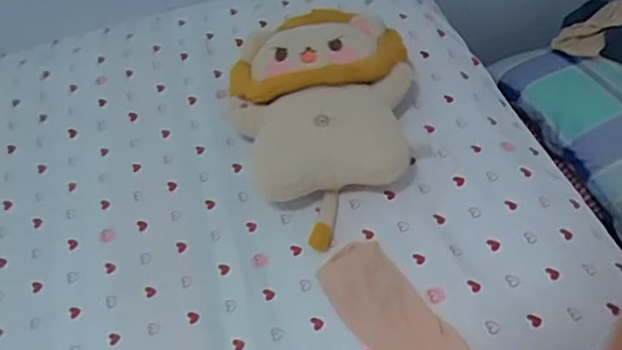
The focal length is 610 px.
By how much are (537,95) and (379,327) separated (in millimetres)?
693

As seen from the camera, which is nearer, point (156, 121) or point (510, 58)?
point (156, 121)

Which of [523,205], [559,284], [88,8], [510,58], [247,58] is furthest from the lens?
[510,58]

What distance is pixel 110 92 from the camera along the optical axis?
3.144ft

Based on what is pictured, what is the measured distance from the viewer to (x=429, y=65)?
94.2 cm

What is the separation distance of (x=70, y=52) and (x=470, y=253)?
28.62 inches

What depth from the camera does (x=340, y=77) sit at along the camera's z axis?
2.711 ft

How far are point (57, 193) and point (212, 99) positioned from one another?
0.845 ft

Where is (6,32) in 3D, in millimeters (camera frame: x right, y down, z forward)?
(-511, -239, 1018)

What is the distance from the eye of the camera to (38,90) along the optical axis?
95.6cm

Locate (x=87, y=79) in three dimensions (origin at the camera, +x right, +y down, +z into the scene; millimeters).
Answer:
(-355, -152, 967)

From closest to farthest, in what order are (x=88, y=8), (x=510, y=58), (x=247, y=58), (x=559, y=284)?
(x=559, y=284), (x=247, y=58), (x=88, y=8), (x=510, y=58)

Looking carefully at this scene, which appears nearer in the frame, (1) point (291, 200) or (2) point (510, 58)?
(1) point (291, 200)

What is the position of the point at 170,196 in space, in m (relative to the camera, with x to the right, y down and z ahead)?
(-0.191, 0.028, 0.842)

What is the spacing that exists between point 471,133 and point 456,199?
118 millimetres

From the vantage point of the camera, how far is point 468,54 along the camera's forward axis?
0.989 metres

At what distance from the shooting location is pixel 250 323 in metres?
0.721

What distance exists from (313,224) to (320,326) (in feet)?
0.439

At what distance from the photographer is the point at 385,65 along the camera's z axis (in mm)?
862

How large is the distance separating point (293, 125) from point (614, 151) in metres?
0.591

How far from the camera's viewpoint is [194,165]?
864 millimetres

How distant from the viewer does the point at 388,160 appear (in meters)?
0.793

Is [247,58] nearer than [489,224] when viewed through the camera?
No
